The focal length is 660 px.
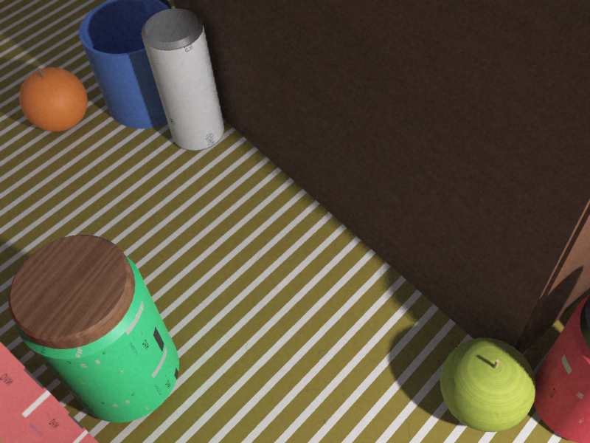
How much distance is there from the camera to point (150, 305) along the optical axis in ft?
1.44

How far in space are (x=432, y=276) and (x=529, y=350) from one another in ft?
0.31

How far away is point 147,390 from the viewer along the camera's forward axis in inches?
18.48

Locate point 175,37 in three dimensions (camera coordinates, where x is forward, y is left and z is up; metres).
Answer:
(0.548, 0.099, 0.154)

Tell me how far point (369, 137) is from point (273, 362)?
0.19m

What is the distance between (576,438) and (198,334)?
29.2 cm

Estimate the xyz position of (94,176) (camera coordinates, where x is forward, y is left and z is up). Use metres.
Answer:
(0.642, 0.196, 0.044)

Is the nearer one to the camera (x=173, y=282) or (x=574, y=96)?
(x=574, y=96)

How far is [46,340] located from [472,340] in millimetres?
285

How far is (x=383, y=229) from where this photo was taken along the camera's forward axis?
535 millimetres

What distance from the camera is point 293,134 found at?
0.57 meters

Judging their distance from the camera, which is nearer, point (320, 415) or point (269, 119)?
point (320, 415)

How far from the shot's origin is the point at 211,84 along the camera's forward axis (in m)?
0.60

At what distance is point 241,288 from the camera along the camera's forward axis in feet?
1.84

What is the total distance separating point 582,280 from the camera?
48.2 cm

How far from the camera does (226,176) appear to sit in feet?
2.07

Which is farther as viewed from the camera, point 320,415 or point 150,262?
point 150,262

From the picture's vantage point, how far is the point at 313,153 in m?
0.56

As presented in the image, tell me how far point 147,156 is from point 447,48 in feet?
1.24

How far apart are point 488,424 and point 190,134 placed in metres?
0.37

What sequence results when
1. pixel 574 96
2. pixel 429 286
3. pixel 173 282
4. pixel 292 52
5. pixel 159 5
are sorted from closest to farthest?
1. pixel 574 96
2. pixel 292 52
3. pixel 429 286
4. pixel 173 282
5. pixel 159 5

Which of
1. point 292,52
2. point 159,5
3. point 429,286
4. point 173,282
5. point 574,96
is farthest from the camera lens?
point 159,5

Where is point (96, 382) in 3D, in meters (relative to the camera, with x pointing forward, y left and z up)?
(0.428, 0.129, -0.105)
